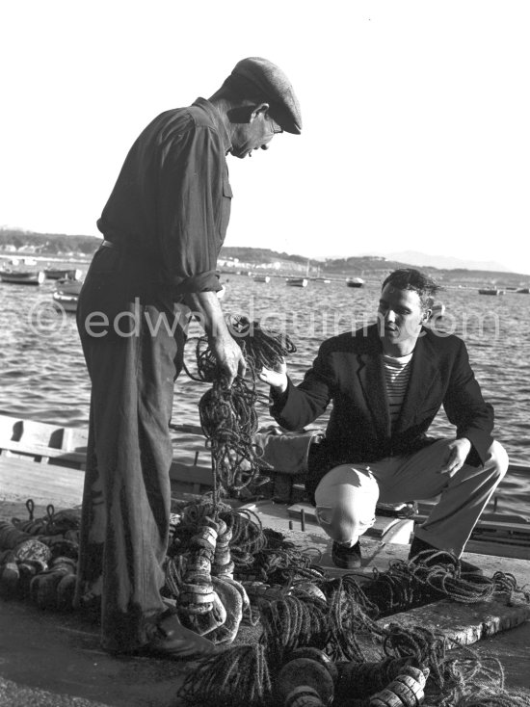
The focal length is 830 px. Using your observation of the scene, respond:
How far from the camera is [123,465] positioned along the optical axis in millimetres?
3275

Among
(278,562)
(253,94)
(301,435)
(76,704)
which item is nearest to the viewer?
(76,704)

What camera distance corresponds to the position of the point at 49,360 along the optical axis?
34.2 m

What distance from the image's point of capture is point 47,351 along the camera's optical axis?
38250 mm

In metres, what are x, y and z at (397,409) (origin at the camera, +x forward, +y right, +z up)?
(4.89, 0.78, -0.33)

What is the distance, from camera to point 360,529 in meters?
4.67

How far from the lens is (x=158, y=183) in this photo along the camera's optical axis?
10.5ft

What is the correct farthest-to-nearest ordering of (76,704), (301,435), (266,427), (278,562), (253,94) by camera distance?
(266,427), (301,435), (278,562), (253,94), (76,704)

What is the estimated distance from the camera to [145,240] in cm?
331

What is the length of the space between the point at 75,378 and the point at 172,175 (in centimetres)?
2659

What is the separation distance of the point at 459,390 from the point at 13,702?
3.07 m

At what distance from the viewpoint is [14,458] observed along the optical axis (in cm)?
778

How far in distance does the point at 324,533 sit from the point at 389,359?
1.85m

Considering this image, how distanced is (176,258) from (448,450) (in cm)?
225

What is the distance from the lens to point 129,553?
330cm

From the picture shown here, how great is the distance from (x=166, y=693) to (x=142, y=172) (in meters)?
1.96

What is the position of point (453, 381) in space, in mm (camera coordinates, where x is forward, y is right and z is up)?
(4961, 1128, -170)

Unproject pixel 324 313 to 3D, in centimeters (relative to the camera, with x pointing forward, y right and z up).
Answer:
(7944, 568, 383)

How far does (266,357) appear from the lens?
3961 mm

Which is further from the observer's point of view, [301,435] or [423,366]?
[301,435]

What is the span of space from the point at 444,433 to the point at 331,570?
52.6 feet

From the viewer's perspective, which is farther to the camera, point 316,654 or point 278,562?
point 278,562
